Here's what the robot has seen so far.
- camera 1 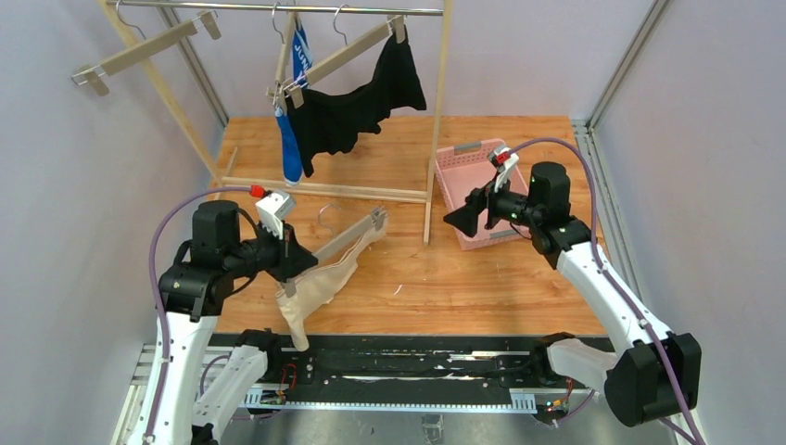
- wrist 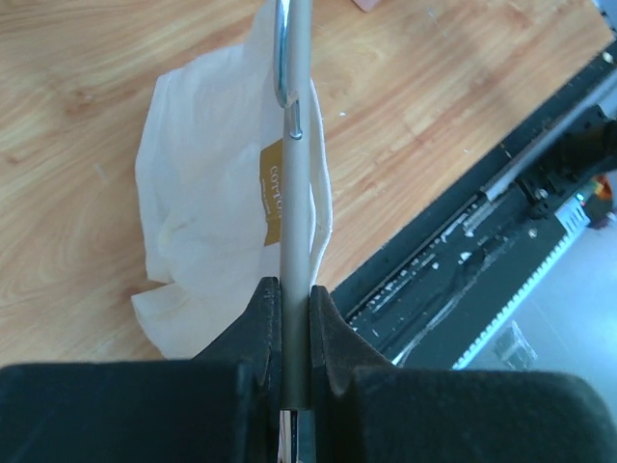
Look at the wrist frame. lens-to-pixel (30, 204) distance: 32.9 centimetres
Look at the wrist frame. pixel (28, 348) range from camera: 31.6 centimetres
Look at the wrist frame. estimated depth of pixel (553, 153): 54.4 centimetres
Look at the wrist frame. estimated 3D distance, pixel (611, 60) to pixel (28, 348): 84.1 centimetres
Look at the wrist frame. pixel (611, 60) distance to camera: 64.6 centimetres
